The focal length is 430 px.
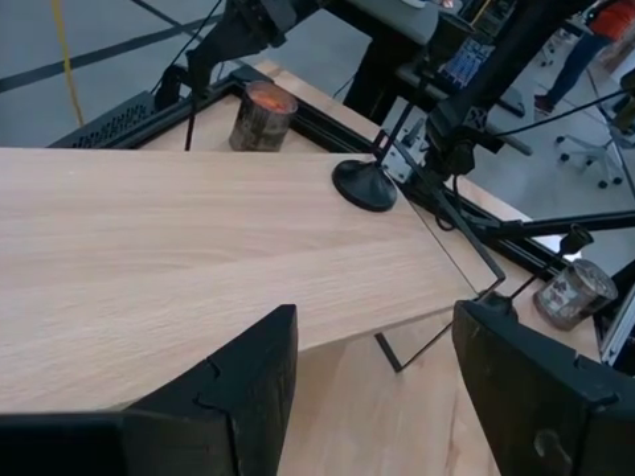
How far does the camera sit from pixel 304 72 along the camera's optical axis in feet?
9.076

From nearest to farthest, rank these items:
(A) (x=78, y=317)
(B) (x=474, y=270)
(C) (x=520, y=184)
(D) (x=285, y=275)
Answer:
(A) (x=78, y=317), (D) (x=285, y=275), (B) (x=474, y=270), (C) (x=520, y=184)

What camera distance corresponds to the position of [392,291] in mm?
343

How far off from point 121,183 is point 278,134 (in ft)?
1.065

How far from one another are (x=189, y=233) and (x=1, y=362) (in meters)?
0.132

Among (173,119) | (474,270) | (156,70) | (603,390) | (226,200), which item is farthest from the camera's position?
(156,70)

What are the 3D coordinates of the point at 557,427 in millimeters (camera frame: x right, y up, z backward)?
(36, -29, -63)

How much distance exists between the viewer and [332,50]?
3185 millimetres

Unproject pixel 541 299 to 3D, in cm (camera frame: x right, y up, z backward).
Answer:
(34.9, -9.6, -65.1)

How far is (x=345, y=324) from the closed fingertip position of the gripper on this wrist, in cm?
19.8

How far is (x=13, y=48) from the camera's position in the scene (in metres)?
1.930

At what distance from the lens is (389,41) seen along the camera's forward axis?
92.7 cm

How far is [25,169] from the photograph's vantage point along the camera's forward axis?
0.288 metres

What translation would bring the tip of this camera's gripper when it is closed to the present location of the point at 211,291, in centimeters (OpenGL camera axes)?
(-8.3, -1.5, -17.1)

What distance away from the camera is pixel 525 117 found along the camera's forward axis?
105.5 cm

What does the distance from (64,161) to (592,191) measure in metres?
3.990

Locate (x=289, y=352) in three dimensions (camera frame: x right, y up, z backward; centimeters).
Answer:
(-0.6, -2.4, -9.1)

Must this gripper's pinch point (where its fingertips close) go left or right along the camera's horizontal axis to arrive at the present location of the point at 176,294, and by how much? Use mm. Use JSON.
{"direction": "left", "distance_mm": 101}

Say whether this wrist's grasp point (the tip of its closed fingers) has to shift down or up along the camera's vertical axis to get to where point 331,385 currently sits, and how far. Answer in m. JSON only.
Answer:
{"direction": "down", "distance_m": 0.130}

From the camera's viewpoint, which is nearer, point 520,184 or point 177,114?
point 177,114

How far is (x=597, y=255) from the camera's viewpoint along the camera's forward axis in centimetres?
274.0

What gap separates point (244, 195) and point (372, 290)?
12.9 centimetres

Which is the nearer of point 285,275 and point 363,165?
point 285,275

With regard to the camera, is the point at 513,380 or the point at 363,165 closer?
the point at 513,380

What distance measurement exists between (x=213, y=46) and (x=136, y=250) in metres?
0.256

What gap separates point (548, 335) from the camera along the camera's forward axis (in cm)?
62.1

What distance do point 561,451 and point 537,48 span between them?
637 millimetres
